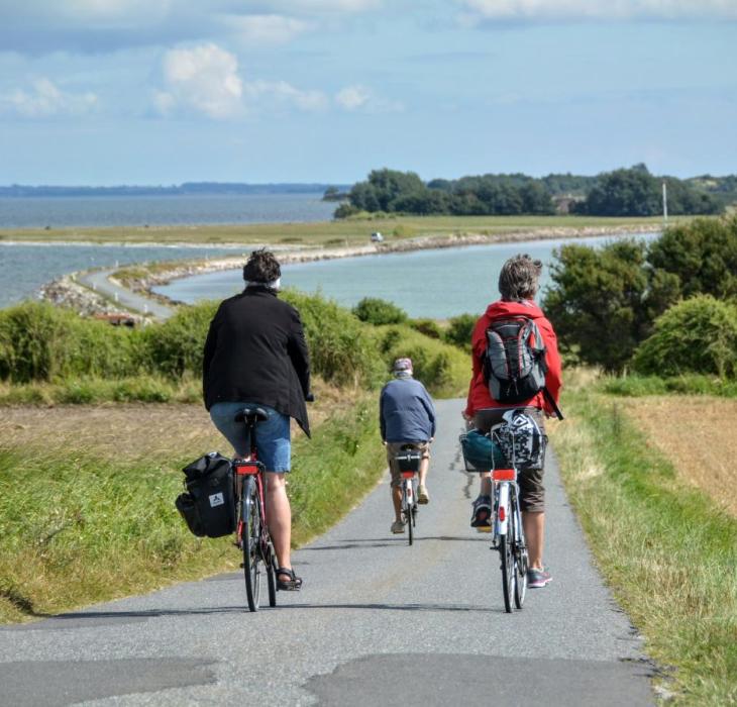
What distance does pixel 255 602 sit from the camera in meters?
7.74

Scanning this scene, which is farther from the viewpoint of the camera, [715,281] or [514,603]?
[715,281]

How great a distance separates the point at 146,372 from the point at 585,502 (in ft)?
69.8

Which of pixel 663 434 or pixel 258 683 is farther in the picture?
pixel 663 434

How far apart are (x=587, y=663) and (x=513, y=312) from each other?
2.20 meters

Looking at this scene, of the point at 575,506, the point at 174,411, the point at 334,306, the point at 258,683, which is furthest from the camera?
the point at 334,306

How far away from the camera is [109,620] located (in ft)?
24.8

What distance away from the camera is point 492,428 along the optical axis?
25.1 feet

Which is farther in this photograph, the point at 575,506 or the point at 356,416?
the point at 356,416

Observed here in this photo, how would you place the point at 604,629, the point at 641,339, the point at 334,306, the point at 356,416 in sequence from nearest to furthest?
the point at 604,629
the point at 356,416
the point at 334,306
the point at 641,339

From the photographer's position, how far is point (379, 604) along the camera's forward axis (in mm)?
8141

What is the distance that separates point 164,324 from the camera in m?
35.7

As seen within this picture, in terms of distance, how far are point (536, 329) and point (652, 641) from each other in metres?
1.89

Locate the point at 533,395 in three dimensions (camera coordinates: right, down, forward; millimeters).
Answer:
(951, 241, 7633)

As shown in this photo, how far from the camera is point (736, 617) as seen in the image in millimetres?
6863

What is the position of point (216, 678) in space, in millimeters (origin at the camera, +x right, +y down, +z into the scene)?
(-676, 1444, 5895)

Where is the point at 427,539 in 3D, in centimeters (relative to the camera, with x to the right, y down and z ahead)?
(58, 183, 1300)

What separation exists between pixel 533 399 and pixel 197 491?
2.04 metres

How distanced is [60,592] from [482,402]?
9.66ft

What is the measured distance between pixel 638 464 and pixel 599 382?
2293 cm

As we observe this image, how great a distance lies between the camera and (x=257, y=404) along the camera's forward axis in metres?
7.59

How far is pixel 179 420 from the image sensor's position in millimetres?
26156

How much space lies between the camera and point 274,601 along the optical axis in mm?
8039
